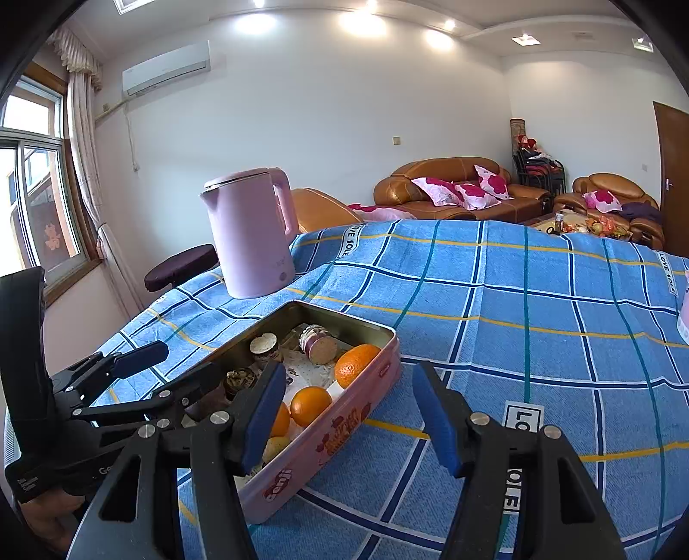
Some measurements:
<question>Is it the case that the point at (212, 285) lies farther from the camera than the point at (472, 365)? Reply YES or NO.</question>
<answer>YES</answer>
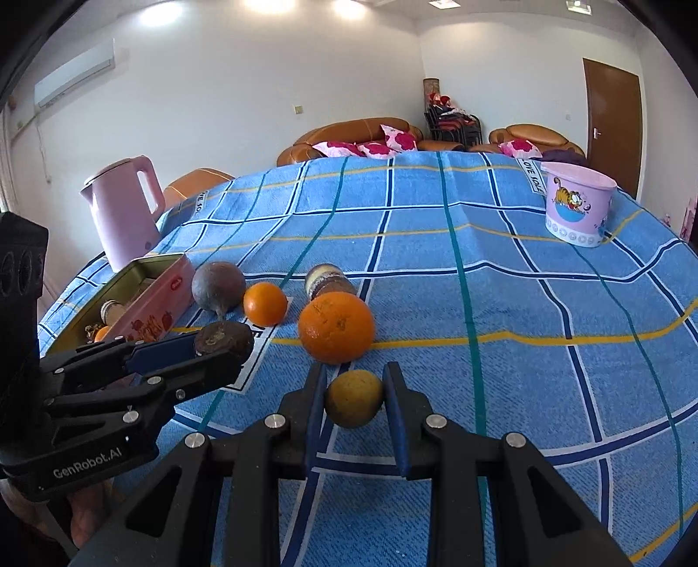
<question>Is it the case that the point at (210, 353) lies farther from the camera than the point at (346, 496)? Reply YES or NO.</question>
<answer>YES</answer>
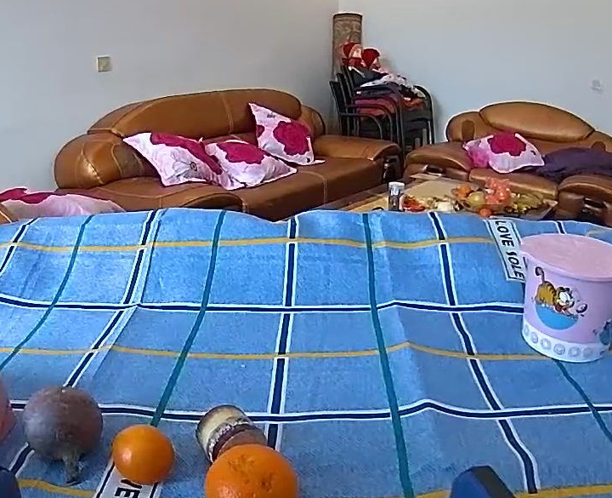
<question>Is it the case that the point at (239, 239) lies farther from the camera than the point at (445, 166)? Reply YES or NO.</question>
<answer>NO</answer>
